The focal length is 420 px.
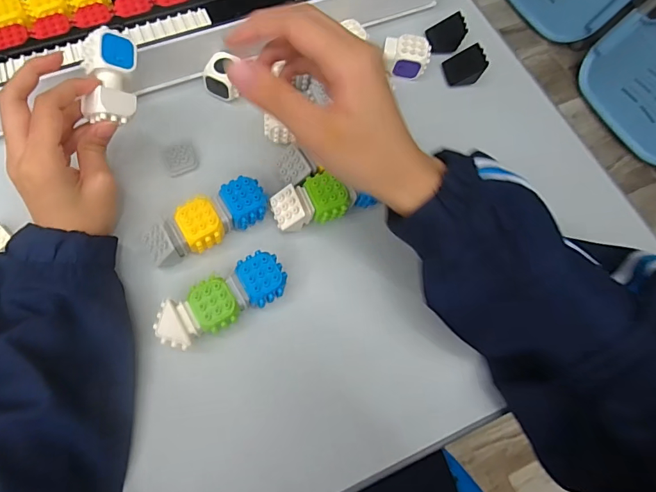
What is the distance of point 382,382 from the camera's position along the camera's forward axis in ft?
1.099

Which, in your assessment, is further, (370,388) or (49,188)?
(370,388)

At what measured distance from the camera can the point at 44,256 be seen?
0.269 metres

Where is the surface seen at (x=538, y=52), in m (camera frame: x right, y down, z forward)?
(0.636, -0.598, 1.337)

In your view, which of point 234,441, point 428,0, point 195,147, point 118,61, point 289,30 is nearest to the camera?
point 289,30

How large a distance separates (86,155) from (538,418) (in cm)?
36.5

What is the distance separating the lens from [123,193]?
345mm

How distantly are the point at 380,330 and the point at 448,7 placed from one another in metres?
0.360

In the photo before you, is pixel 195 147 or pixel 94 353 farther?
pixel 195 147

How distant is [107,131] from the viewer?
289mm

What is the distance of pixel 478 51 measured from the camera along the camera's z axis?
0.417m

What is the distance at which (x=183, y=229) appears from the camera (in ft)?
1.019

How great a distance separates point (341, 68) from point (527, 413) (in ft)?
0.858

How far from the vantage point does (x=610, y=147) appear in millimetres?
1259

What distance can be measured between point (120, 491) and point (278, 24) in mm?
317

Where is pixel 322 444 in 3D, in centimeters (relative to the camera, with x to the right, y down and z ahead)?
(-0.7, 14.4, 32.6)

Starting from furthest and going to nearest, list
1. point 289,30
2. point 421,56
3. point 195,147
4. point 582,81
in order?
point 582,81 > point 421,56 > point 195,147 > point 289,30

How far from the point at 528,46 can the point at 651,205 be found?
0.568 metres

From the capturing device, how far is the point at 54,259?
27.0 cm

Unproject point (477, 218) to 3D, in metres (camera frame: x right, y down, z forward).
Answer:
(0.085, -0.017, 0.257)

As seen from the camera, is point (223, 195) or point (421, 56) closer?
point (223, 195)

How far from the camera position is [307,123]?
0.229 m
